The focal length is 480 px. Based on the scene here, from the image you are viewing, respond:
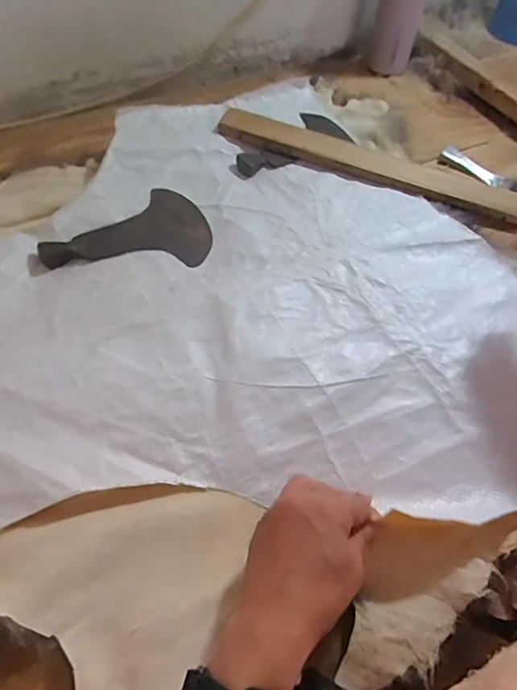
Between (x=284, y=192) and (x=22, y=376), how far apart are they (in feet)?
1.13

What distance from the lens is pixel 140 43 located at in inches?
24.29

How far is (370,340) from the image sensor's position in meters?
0.44

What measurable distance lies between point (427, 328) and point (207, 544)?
269 mm

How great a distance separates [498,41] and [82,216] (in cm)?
67.5

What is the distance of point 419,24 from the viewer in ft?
2.47

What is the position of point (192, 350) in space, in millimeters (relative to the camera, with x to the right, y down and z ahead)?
(-57, 5, 413)

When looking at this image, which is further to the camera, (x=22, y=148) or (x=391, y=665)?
(x=22, y=148)

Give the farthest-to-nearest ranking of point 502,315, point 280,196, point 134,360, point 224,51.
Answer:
1. point 224,51
2. point 280,196
3. point 502,315
4. point 134,360

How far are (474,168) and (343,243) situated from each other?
246 mm

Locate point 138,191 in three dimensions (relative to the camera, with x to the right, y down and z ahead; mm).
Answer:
(-135, -173, 541)

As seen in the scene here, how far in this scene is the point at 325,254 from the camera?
1.625 ft

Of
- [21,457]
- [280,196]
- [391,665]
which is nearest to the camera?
[391,665]

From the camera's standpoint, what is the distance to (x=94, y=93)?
0.65m

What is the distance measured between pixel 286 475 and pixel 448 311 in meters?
0.22

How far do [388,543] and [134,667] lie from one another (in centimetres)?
18.0

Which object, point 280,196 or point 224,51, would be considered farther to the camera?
point 224,51

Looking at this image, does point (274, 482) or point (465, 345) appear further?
point (465, 345)

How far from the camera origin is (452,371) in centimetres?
42.0

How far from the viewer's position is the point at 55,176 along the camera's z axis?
54.2cm

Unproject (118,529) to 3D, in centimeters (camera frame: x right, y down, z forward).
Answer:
(-9.7, 12.8, 33.1)

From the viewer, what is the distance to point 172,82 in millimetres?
660

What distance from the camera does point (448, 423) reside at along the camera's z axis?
0.40 meters
